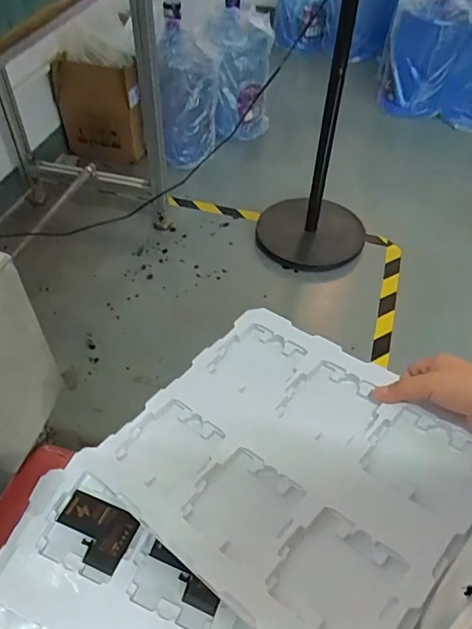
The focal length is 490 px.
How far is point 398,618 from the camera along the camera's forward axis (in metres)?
0.351

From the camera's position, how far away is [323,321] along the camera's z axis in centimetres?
138.9

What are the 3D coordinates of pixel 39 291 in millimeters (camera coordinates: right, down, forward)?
(-573, -66, 1403)

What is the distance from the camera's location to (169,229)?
160.8cm

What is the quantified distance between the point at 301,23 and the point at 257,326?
2419 mm

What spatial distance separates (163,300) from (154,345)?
0.168 m

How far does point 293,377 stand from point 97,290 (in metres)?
1.006

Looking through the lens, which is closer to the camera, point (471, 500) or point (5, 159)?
point (471, 500)

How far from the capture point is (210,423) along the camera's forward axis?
19.75 inches

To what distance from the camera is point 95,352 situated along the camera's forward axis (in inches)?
49.50

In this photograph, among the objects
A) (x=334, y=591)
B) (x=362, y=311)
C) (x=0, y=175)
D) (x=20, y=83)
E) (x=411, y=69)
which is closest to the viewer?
(x=334, y=591)

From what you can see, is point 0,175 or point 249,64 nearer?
point 0,175

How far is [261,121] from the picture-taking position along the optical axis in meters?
1.991

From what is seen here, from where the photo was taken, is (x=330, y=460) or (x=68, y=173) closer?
(x=330, y=460)

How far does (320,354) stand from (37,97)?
5.589 feet

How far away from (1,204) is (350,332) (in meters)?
1.187

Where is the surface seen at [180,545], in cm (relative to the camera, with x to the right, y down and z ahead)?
(-4.9, 20.6, 41.2)

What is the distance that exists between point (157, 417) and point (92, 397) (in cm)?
69.3

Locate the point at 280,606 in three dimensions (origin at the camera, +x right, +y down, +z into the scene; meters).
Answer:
(0.035, 0.231, 0.365)

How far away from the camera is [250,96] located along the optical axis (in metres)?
1.918

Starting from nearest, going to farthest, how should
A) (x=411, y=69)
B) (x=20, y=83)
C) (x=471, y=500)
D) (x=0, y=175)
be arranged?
(x=471, y=500) → (x=0, y=175) → (x=20, y=83) → (x=411, y=69)

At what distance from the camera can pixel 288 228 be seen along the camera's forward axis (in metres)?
1.613

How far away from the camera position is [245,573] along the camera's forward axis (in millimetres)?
387
